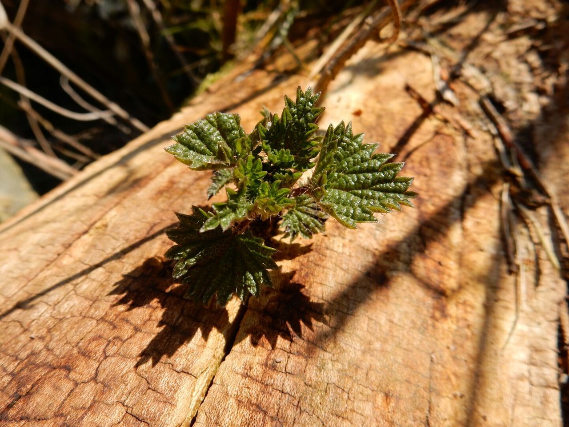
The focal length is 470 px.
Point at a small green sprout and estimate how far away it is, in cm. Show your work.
Location: (272, 192)
Edge pixels: (166, 253), (375, 144)
Apparent size = √((375 − 166)² + (253 − 144)²) = 236 px
Real size ≈ 5.9 cm
Depth = focal length × real size ÷ apparent size = 470 × 5.9 ÷ 236 = 11.8 cm
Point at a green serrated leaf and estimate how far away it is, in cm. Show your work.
Location: (218, 260)
Edge pixels: (166, 234), (271, 283)
Apparent size = √((271 − 166)² + (283 − 234)²) = 116 px
Real size ≈ 2.8 cm
Depth = focal length × real size ÷ apparent size = 470 × 2.8 ÷ 116 = 11.3 cm
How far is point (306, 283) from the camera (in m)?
0.126
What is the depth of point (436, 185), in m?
0.153
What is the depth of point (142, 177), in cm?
15.2
